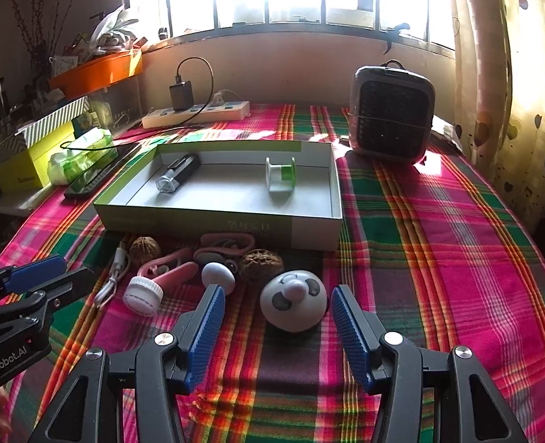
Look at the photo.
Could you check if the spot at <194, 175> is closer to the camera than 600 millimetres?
Yes.
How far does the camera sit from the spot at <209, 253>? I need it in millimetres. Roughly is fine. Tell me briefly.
185 millimetres from the camera.
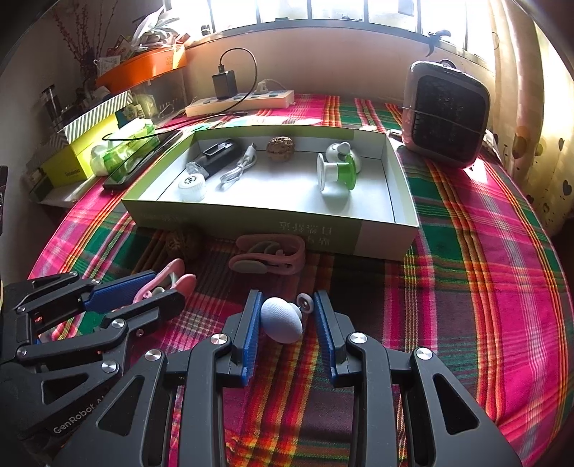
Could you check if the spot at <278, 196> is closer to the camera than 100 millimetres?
No.
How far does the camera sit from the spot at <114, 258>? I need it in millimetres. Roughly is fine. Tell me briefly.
166 millimetres from the camera.
